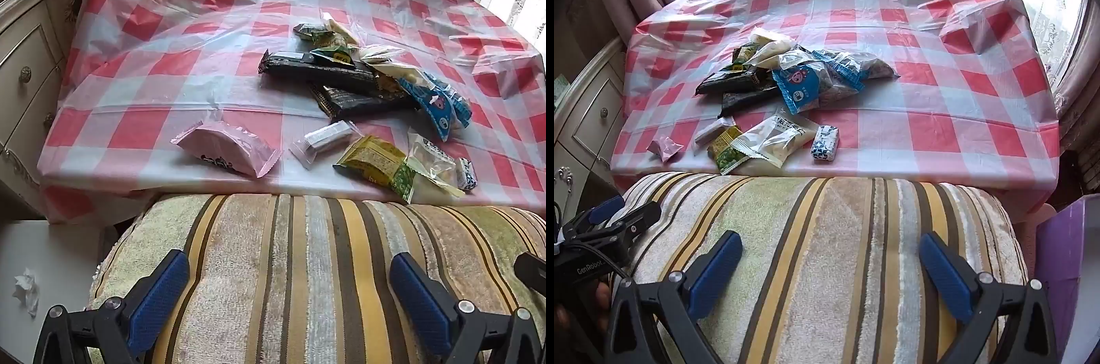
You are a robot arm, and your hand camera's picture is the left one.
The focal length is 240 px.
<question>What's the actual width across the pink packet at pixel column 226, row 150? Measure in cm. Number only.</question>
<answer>3.2</answer>
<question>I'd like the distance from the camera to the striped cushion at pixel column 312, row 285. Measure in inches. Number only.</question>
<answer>4.0</answer>
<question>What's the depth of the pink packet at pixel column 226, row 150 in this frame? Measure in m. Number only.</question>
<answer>0.173</answer>
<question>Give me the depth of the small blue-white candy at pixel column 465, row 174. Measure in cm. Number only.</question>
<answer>19.6</answer>
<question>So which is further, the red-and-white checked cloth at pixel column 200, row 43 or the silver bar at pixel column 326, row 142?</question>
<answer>red-and-white checked cloth</answer>
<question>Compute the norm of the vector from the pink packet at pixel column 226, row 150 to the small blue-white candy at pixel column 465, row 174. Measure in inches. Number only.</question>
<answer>8.9</answer>
